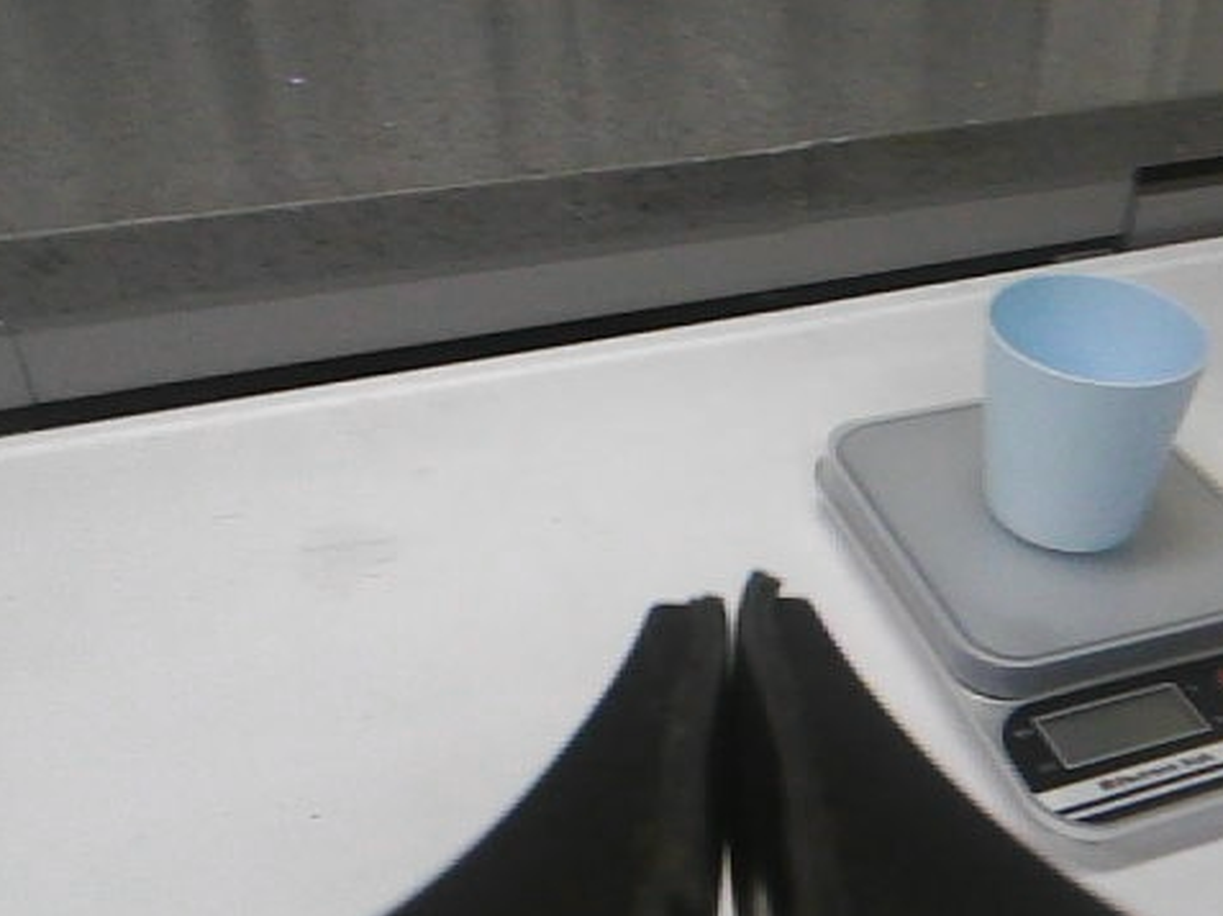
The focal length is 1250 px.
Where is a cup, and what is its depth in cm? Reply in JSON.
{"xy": [1121, 360], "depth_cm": 46.6}
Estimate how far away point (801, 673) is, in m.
0.10
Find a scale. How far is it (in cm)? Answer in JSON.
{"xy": [1155, 686], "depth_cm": 43.2}
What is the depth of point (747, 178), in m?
0.62
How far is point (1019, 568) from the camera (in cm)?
45.9
